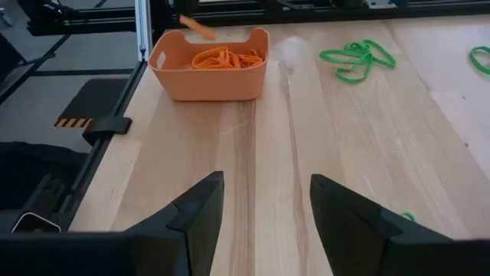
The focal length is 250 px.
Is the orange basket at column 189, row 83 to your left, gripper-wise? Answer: Yes
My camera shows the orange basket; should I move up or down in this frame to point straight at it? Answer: Up
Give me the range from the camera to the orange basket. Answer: 314 millimeters
